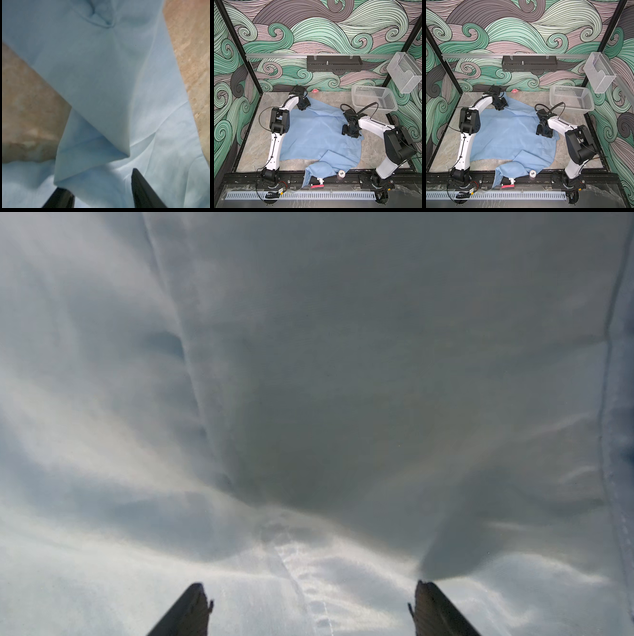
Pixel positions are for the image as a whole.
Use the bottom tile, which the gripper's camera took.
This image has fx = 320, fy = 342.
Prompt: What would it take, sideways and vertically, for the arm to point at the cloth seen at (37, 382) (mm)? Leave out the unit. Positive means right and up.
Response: -82, 52

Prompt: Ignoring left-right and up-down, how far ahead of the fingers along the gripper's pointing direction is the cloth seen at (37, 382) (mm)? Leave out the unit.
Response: 31

